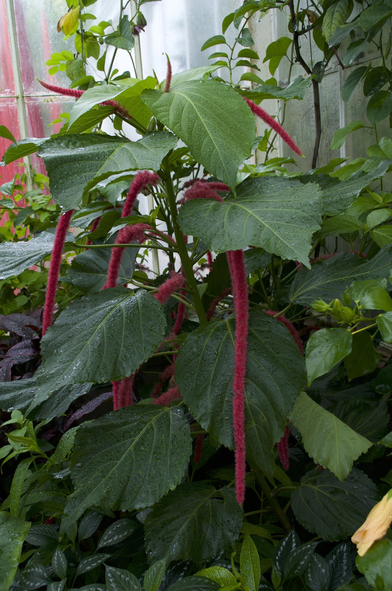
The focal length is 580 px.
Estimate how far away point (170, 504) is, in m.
0.876
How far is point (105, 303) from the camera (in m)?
0.845
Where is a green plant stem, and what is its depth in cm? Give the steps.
Pixel: (182, 243)
Endpoints: (163, 159), (201, 324)
Apparent size = sqrt((201 - 163)^2 + (324 - 159)^2) = 169 px
True size ≈ 26.3 cm
Depth = focal length * true size / apparent size = 580 * 26.3 / 169 = 90.3 cm
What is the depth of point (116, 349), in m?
0.775
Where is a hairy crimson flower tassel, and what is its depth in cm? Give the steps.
Pixel: (239, 365)
Endpoints: (239, 250), (239, 503)
Apparent size = 503 - 250 = 253 px
True size ≈ 33.0 cm
Depth = focal length * true size / apparent size = 580 * 33.0 / 253 = 75.7 cm
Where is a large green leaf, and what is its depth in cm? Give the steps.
Pixel: (260, 386)
Endpoints: (216, 322), (271, 474)
Apparent size = sqrt((271 - 216)^2 + (474 - 322)^2) = 162 px
True size ≈ 21.8 cm
Depth = focal length * true size / apparent size = 580 * 21.8 / 162 = 78.0 cm
